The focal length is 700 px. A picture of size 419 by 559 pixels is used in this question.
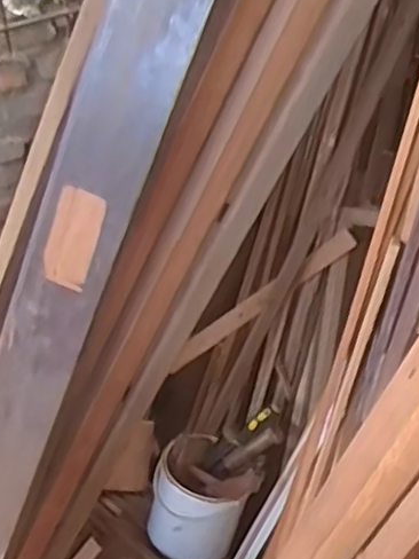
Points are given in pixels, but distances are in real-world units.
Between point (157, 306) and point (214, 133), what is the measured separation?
0.249m

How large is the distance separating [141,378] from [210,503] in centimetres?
34.4

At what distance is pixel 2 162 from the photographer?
1302mm

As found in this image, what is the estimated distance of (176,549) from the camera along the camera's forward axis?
1.274m

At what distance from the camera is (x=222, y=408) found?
1.389 m

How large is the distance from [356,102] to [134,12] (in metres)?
0.418

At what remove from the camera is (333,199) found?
1.168 meters

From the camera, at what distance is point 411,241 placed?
89.9 centimetres

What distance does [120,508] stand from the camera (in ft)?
4.609

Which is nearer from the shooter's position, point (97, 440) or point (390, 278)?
point (390, 278)

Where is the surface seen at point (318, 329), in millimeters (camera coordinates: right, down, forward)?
(197, 93, 1296)

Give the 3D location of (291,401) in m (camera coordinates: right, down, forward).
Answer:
(0.158, 0.237, 1.361)

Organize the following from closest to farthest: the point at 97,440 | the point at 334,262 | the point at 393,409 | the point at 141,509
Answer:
the point at 393,409, the point at 97,440, the point at 334,262, the point at 141,509

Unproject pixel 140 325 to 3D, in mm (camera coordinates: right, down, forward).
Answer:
(-100, 67, 1005)

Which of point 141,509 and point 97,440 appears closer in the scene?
point 97,440

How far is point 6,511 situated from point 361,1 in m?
0.856

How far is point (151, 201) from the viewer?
3.089ft

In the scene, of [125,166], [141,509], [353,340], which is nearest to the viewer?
[125,166]

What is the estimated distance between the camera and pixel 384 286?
94.9 centimetres

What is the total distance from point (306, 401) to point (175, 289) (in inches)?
18.72

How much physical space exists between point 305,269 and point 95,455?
48.0cm

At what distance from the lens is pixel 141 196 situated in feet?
2.891

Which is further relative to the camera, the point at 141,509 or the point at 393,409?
the point at 141,509
